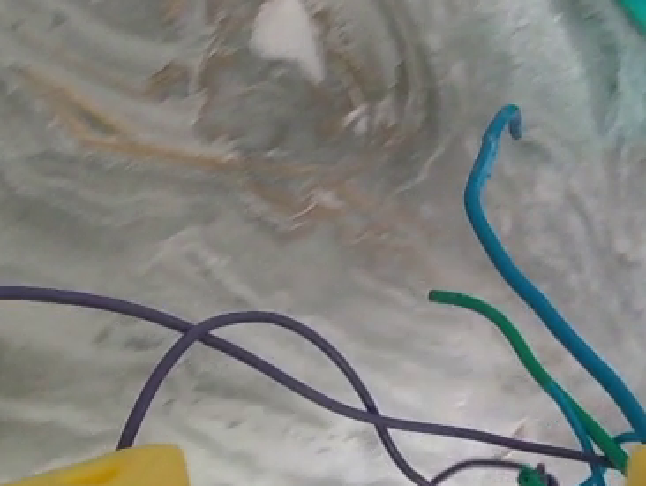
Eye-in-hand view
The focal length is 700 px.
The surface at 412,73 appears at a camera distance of 18 cm.
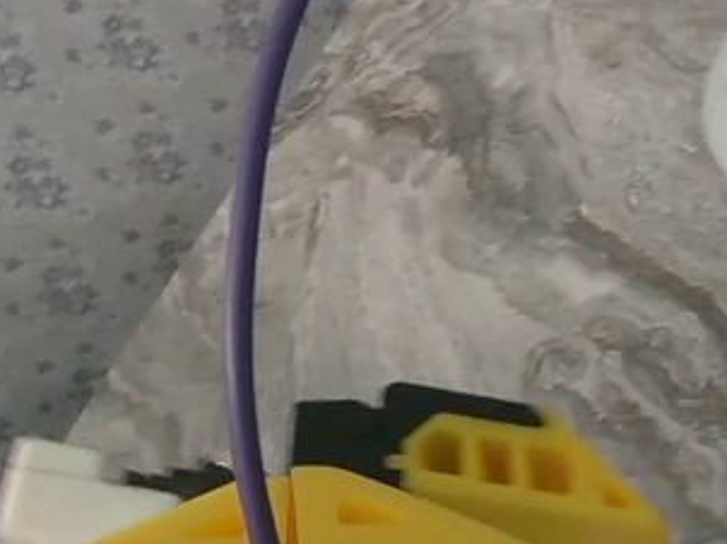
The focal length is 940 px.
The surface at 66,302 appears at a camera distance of 68 cm.
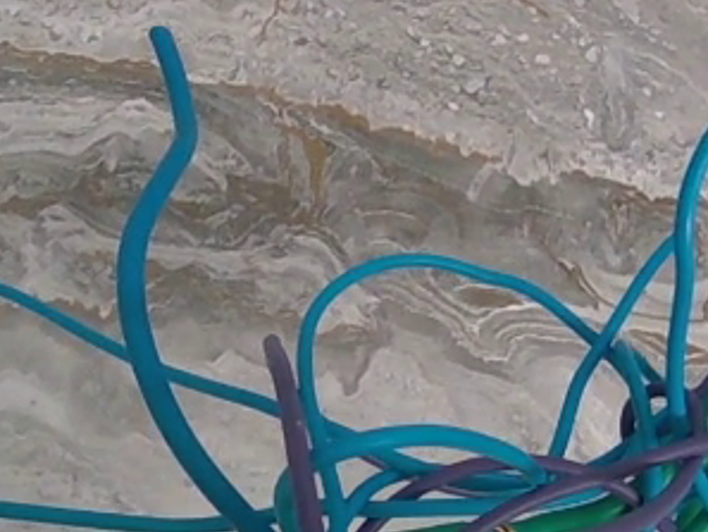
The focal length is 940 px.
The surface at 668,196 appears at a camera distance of 25 cm.
